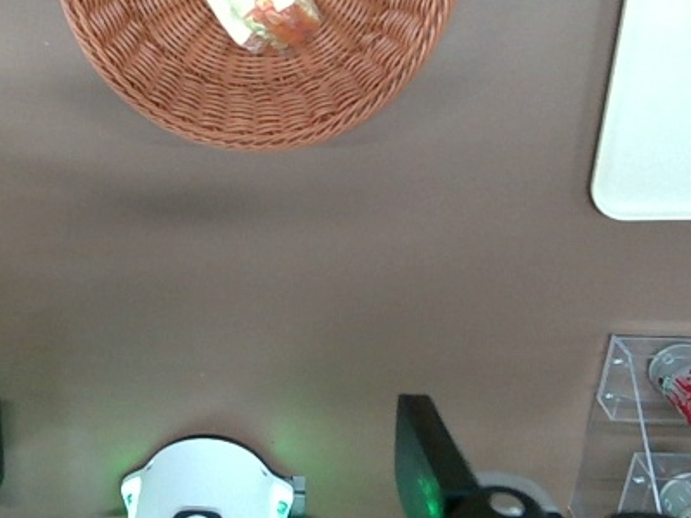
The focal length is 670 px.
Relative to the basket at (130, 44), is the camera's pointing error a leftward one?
No.
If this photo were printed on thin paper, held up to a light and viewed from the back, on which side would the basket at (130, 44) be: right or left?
Right.
